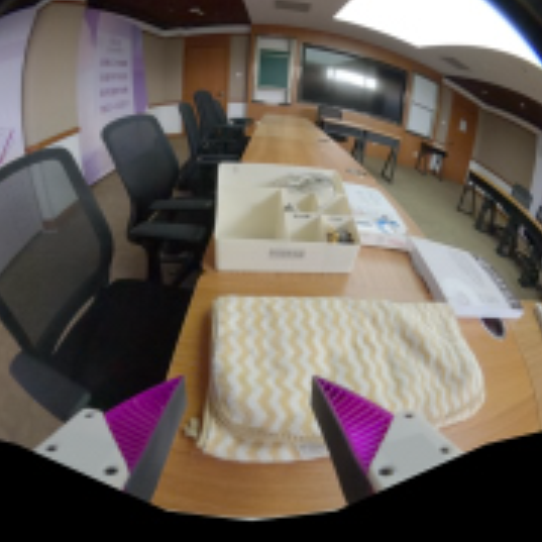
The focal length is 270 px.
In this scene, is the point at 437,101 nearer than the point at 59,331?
No

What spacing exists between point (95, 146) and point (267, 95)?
3.50m

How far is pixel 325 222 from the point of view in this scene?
1.350ft

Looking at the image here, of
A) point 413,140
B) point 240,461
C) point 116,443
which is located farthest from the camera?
point 413,140

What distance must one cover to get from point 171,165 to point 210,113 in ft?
4.30

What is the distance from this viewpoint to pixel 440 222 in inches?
111.60

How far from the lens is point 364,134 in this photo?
331.2 centimetres

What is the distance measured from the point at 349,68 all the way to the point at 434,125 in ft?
7.88

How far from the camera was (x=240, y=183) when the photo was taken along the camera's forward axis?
1.482 ft

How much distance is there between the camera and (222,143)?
196.8 cm

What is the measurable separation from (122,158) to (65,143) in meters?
1.73

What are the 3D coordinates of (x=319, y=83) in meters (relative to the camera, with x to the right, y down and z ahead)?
(1.035, -3.731, 4.216)

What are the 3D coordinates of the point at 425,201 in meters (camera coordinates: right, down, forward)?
(2.328, -1.053, 3.381)

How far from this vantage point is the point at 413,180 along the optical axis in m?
4.28

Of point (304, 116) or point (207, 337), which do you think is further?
point (304, 116)

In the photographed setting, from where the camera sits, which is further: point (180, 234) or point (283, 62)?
point (283, 62)

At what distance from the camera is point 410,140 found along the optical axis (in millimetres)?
4840

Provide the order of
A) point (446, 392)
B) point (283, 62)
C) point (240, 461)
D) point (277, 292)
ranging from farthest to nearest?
point (283, 62) > point (277, 292) > point (446, 392) > point (240, 461)

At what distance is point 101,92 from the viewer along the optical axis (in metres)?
2.18

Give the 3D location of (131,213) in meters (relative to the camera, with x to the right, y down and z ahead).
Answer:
(-0.572, -0.245, 0.975)

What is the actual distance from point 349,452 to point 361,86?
592.9cm

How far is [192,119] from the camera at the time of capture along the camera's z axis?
5.093ft

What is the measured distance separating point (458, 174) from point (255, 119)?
5261mm
